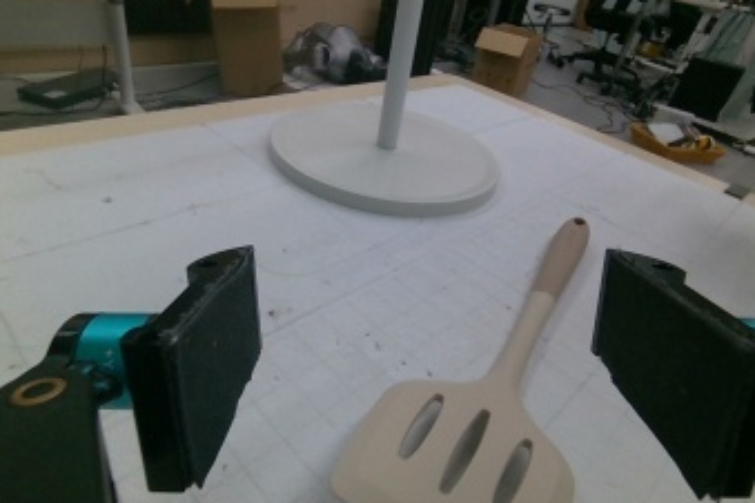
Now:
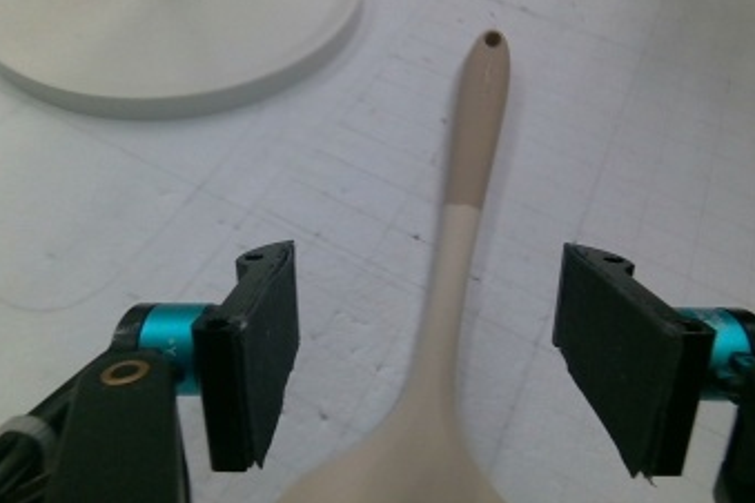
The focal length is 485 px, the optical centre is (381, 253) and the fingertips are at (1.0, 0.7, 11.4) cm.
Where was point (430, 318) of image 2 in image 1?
[510, 348]
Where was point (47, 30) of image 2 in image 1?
[311, 152]
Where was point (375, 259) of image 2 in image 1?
[479, 309]
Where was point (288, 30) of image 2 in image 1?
[448, 187]
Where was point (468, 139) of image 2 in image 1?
[553, 265]
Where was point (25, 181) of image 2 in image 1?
[278, 215]
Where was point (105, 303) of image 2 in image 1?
[310, 280]
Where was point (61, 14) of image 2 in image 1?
[320, 147]
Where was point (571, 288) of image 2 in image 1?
[614, 293]
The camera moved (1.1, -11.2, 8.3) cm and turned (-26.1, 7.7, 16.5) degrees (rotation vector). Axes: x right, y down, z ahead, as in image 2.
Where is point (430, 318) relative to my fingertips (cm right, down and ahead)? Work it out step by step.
In image 1: (510, 348)
Lens distortion: small
With the camera's turn undone = (510, 348) rotated by (26.1, -7.7, -16.5) degrees = (434, 94)
Parallax in y = 94 - 318 = -224 px
Pixels from centre = 94 - 253 = -159 px
Depth = (focal length * move down - pixels from centre * move ahead) / parallax = (485 * (-11.2) - (-159) * 8.3) / (-224) = (-5432 - (-1319.7)) / (-224) = -4112.3 / (-224) = 18.4 cm
Right of the camera = (x - centre x) * depth / focal length = (430 - 381) * 18.4 / 485 = 1.9 cm
Down from the camera = (y - centre y) * depth / focal length = (318 - 253) * 18.4 / 485 = 2.5 cm
From the fingertips = (right, down, depth) - fingertips = (1.9, 2.5, 18.4) - (1.0, 0.7, 11.4) = (0.9, 1.8, 7.0) cm
Between the fingers? no
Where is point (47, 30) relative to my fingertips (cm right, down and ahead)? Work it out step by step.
In image 1: (311, 152)
Lens distortion: small
With the camera's turn undone = (311, 152) rotated by (26.1, -7.7, -16.5) degrees = (147, -85)
Parallax in y = -85 - 30 = -115 px
Pixels from centre = -85 - 253 = -338 px
Depth = (focal length * move down - pixels from centre * move ahead) / parallax = (485 * (-11.2) - (-338) * 8.3) / (-115) = (-5432 - (-2805.4)) / (-115) = -2626.6 / (-115) = 22.8 cm
Right of the camera ~ -15.9 cm
Down from the camera ~ -10.7 cm
From the fingertips = (right, down, depth) - fingertips = (-15.9, -10.7, 22.8) - (1.0, 0.7, 11.4) = (-16.9, -11.4, 11.4) cm
Between the fingers? no
